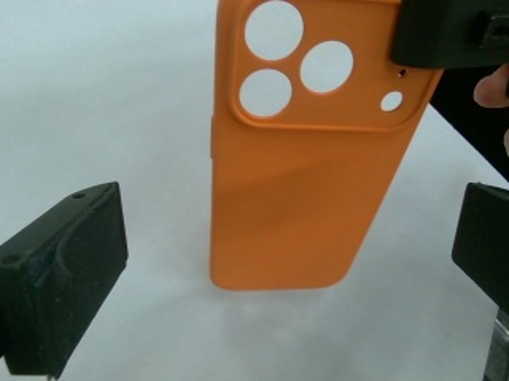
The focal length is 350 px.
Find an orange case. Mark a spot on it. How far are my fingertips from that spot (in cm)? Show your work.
Where the fingertips would meet: pixel (282, 213), depth ≈ 11.4 cm
Orange case: pixel (307, 161), depth ≈ 13.4 cm
Ahead = object depth - fingertip depth = 13.4 - 11.4 = 2.0 cm
Right of the fingertips ≈ 1.2 cm
Down from the fingertips ≈ -1.9 cm
Total distance = √(ahead² + right² + down²) = √(2.0² + 1.2² + (-1.9)²) = 3.0 cm
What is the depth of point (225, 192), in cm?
14.2
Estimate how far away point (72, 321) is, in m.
0.07
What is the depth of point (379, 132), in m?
0.13
